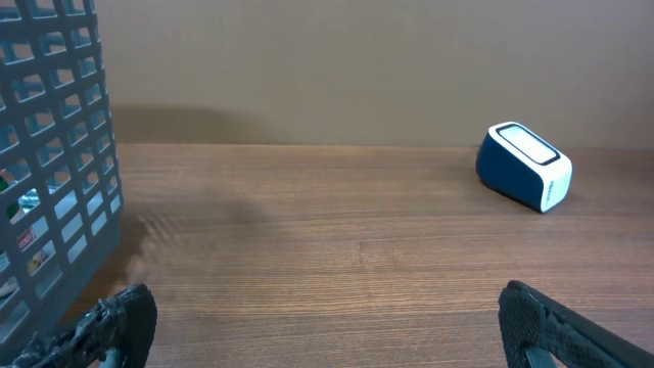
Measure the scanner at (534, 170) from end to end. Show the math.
True size ≈ 13.3 cm
Edges: (481, 145), (569, 187)
Apparent size = √((569 − 481)² + (187 − 145)²) = 98 px
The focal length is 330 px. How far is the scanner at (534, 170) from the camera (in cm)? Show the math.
Distance from the camera = focal length × true size / apparent size = 330 × 13.3 / 98 = 44.8 cm
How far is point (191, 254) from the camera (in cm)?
35.6
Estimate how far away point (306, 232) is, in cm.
39.9
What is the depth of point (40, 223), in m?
0.240
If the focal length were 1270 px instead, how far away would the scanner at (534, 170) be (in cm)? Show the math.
Distance from the camera = focal length × true size / apparent size = 1270 × 13.3 / 98 = 172.4 cm
